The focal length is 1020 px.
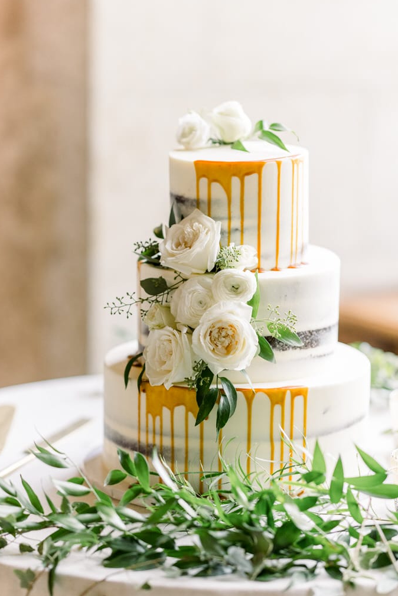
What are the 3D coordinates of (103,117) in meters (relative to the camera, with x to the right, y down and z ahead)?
(-0.28, -0.52, 2.97)

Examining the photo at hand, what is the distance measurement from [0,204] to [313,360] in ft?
5.67

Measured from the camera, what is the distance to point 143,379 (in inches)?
54.9

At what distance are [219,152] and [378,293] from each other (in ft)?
6.51

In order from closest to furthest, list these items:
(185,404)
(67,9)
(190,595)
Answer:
(190,595) → (185,404) → (67,9)

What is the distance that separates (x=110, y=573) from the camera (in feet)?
3.61

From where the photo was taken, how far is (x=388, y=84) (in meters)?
3.25

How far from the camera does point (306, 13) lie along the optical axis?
123 inches

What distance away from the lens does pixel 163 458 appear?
1377 mm

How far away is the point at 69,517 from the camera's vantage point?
45.5 inches

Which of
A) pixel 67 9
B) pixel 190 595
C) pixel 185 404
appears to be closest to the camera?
pixel 190 595

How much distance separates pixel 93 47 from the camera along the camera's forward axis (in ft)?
9.62

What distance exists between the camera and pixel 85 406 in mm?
1826

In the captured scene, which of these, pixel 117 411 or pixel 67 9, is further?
pixel 67 9

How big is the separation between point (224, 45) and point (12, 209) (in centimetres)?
79

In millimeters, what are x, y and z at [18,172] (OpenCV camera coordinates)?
(-524, -362, 2950)

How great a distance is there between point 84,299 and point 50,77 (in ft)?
2.15

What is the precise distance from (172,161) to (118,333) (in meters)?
0.66

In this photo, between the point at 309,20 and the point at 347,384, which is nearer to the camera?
the point at 347,384

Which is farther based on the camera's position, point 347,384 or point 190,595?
point 347,384

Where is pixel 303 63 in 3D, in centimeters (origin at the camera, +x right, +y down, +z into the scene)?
(32, -72, 315)

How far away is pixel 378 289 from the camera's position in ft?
11.0

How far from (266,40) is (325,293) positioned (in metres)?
1.82
